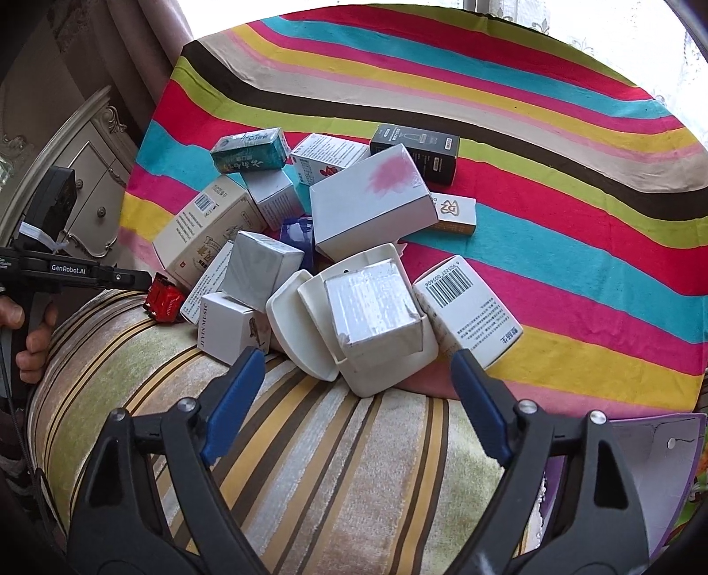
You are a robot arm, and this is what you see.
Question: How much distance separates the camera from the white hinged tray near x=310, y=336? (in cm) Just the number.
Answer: 15.8

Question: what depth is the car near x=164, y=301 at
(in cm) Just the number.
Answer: 18.9

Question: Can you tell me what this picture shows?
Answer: A gripper with blue pads reaches toward a pile of small, mostly white boxes on colorful striped fabric, while a hand holds another black device at the left.

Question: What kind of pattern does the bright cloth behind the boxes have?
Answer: It has wide stripes in many colors, including red, turquoise, yellow, pink, green and black.

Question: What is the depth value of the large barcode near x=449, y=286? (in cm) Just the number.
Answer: 16.0

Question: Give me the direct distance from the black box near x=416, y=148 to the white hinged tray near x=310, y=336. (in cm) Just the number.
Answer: 18.4

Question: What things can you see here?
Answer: There are many small boxes, a white plastic container, a striped cloth, a patterned cushion-like surface, a cabinet, a purple-edged bin and black grippers.

